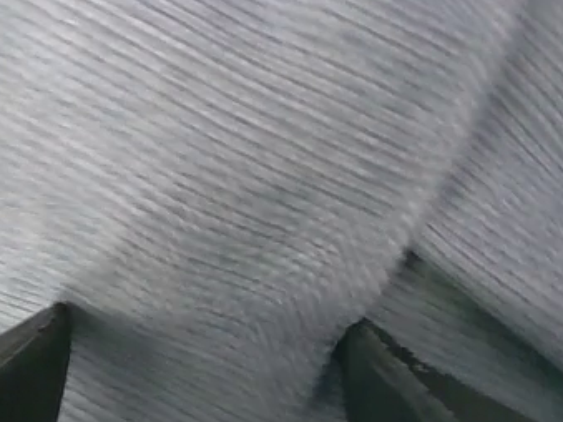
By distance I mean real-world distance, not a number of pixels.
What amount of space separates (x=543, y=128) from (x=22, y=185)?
110mm

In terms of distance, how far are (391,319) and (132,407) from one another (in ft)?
0.200

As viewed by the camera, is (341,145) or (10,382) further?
(341,145)

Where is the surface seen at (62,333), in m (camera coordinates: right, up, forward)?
(-0.047, -0.026, 0.136)

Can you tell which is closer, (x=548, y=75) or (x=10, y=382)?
(x=10, y=382)

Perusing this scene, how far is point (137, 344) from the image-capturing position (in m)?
0.140

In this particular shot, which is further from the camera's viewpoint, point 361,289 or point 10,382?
point 361,289

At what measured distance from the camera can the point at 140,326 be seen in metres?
0.139

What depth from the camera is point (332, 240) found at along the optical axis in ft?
0.449

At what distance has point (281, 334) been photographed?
0.139 m

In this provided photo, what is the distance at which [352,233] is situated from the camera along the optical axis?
5.39 inches

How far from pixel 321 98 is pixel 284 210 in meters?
0.024

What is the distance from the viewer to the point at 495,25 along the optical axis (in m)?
0.134

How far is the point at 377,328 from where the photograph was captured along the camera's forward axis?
0.135 metres

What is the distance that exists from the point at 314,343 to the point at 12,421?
0.064 meters

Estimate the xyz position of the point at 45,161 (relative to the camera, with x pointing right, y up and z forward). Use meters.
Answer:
(-0.051, 0.010, 0.137)

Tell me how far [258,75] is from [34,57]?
0.049m

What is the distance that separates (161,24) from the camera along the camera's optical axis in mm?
135

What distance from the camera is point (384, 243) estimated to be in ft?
0.448

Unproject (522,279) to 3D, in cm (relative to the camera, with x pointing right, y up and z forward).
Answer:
(4.8, -1.4, 13.4)

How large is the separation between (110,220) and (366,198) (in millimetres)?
53
